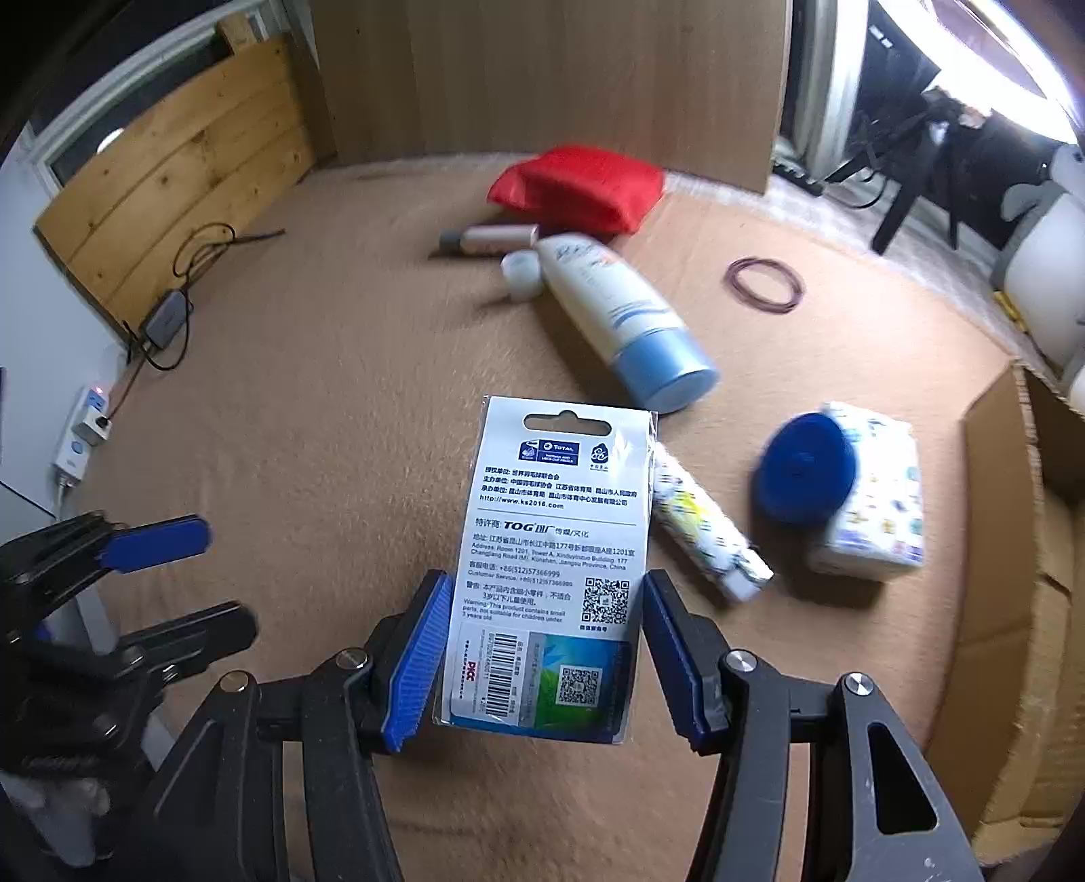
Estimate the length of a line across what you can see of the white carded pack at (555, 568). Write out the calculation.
Real span ~ 5.2 cm
Endpoints: (459, 555), (641, 580)
Span in pixels = sqrt((641 - 459)**2 + (580 - 555)**2) = 184 px
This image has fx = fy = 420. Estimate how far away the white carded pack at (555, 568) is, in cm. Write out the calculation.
Distance from the camera = focal length * real span / span in pixels = 420 * 5.2 / 184 = 11.9 cm
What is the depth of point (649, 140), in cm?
28.6
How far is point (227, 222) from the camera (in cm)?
37.5
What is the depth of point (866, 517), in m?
0.132
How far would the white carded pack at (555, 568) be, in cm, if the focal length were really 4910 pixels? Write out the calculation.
Distance from the camera = focal length * real span / span in pixels = 4910 * 5.2 / 184 = 138.8 cm
